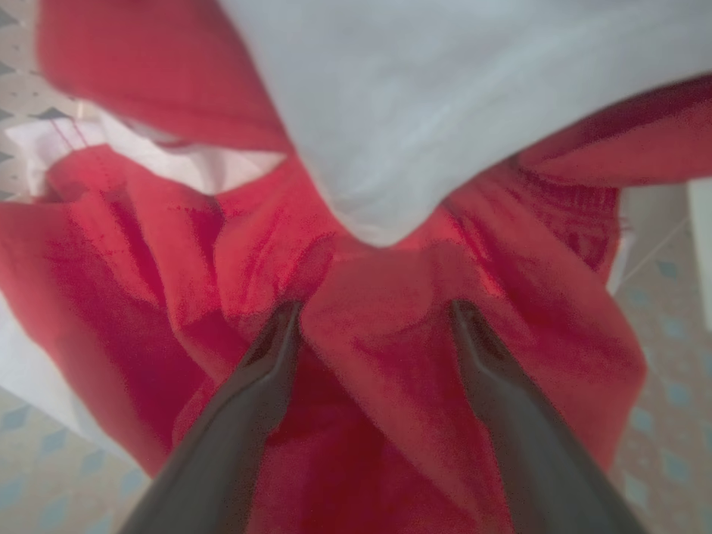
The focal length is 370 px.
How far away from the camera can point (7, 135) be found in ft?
0.317

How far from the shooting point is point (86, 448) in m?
0.130

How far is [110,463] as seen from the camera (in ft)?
0.433

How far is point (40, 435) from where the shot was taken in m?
0.123
